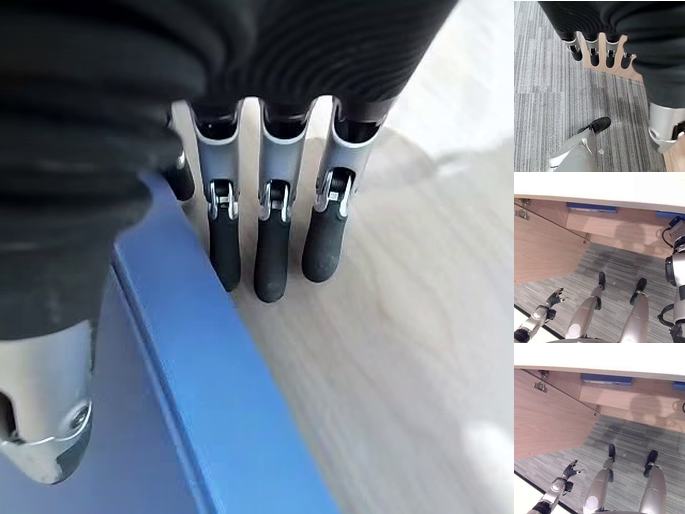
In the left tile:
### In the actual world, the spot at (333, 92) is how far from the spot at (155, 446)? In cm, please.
9.6 centimeters

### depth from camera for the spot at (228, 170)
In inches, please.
5.4 inches

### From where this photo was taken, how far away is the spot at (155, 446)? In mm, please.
77 millimeters

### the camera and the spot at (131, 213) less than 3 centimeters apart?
Nope

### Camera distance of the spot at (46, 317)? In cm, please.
5.7 centimeters

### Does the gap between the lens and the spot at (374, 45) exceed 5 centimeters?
Yep

